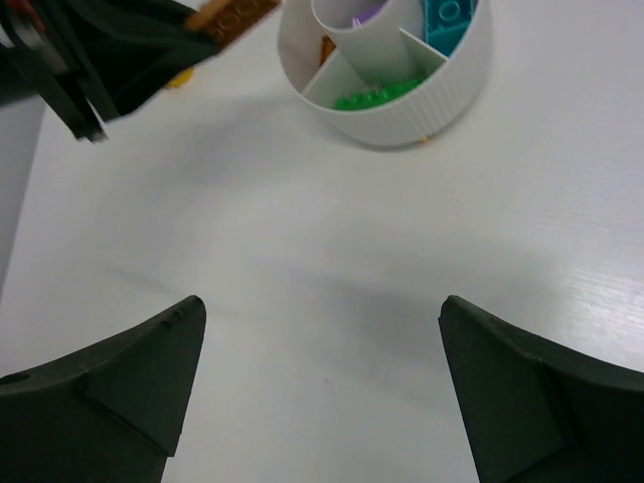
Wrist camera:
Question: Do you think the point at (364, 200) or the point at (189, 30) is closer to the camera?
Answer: The point at (189, 30)

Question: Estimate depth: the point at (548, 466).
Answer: About 7.7 centimeters

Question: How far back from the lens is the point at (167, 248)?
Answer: About 46.1 centimeters

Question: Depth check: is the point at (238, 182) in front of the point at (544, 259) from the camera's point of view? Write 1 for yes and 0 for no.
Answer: 0

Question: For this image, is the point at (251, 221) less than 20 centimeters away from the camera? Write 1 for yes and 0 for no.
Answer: 0

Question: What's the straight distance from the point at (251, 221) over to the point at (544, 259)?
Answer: About 26.9 centimeters

